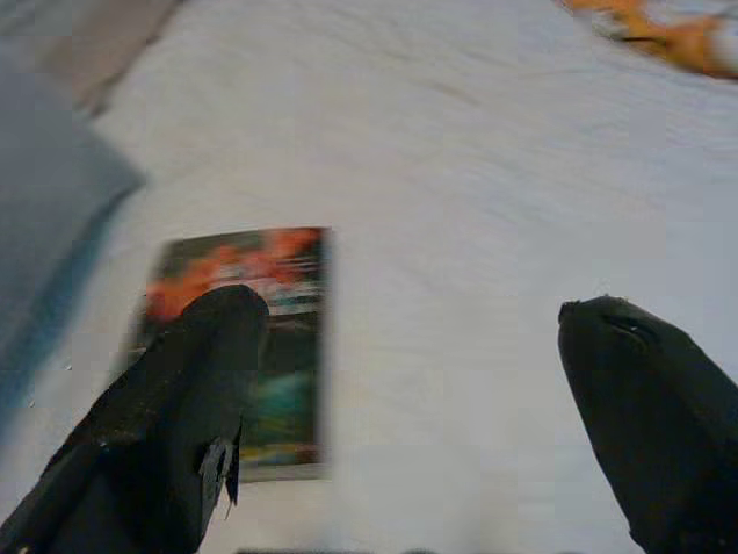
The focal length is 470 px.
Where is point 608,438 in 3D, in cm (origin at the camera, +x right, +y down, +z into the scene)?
(4.3, 2.9, 8.3)

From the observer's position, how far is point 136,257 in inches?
15.40

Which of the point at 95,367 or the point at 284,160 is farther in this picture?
the point at 284,160

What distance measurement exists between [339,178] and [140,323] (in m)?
0.223

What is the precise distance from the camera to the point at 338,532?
0.804 feet

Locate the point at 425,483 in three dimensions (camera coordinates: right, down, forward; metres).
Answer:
(0.031, 0.115, 0.259)

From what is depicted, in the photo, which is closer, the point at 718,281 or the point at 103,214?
the point at 718,281

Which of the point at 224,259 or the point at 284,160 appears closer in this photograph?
the point at 224,259

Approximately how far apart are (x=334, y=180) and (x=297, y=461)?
276mm

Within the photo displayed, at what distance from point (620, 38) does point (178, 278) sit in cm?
66.0

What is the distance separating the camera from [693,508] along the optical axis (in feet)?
0.207

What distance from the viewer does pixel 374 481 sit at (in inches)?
10.25

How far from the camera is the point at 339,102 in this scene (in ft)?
1.870

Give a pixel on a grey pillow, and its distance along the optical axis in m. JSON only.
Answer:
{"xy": [45, 230], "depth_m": 0.342}

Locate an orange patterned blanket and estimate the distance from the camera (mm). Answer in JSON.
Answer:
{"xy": [671, 35], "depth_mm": 613}

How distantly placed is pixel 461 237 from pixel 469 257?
0.079ft

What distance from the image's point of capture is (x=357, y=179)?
0.458 m

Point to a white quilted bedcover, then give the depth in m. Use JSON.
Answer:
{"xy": [462, 184], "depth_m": 0.443}

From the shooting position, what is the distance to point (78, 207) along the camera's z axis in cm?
38.2

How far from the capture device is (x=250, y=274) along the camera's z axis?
359 millimetres

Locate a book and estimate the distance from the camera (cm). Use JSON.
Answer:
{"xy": [292, 347], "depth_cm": 31.4}
